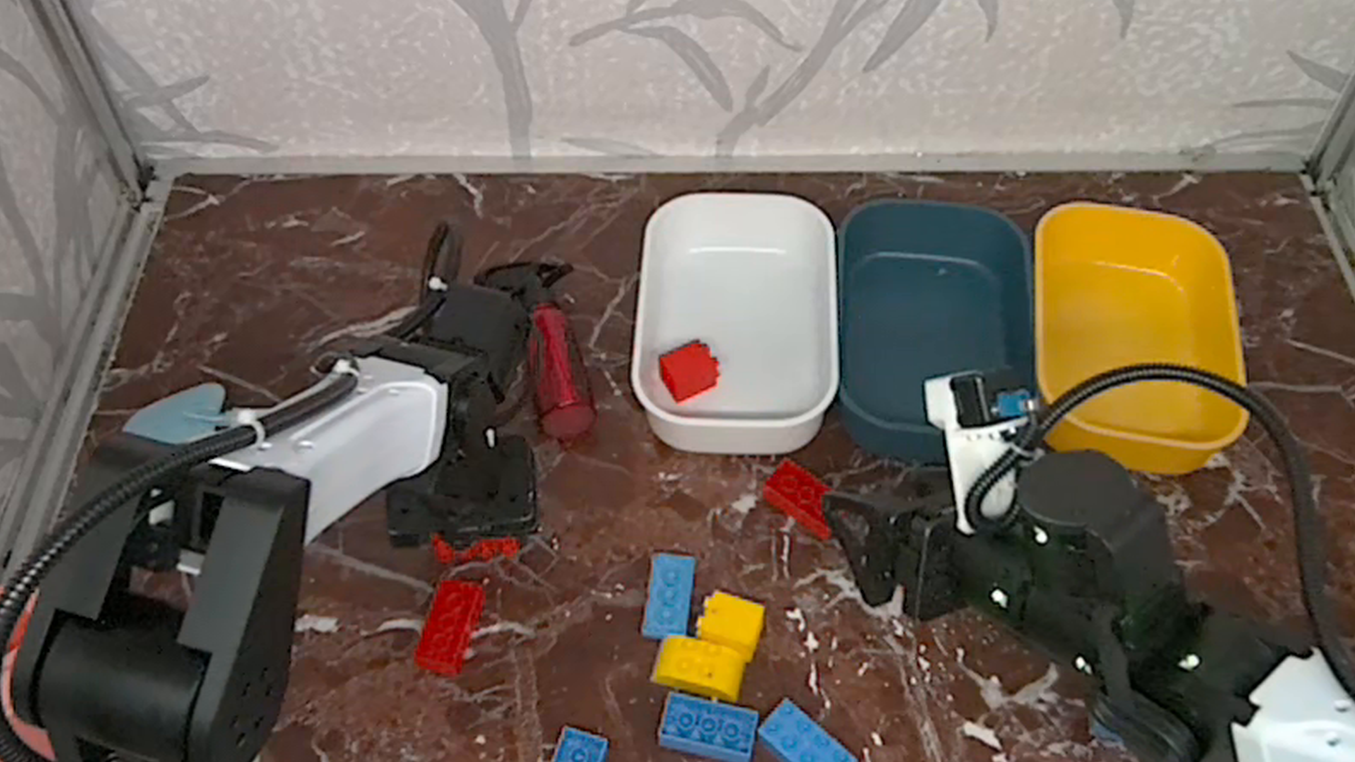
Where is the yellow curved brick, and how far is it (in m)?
(712, 668), 0.895 m
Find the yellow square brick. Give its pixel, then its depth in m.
(724, 615), 0.907 m
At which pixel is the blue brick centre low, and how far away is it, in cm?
(715, 728), 86.3 cm
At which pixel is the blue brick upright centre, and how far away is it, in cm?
(673, 579), 95.6 cm
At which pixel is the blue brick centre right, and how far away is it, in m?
(822, 761), 0.856 m
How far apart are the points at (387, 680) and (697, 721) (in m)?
0.226
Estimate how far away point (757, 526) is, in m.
0.987
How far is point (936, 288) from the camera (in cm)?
113.6
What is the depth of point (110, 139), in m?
1.216
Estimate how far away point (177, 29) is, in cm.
114.2
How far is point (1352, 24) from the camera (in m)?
1.157
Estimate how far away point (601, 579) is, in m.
0.958
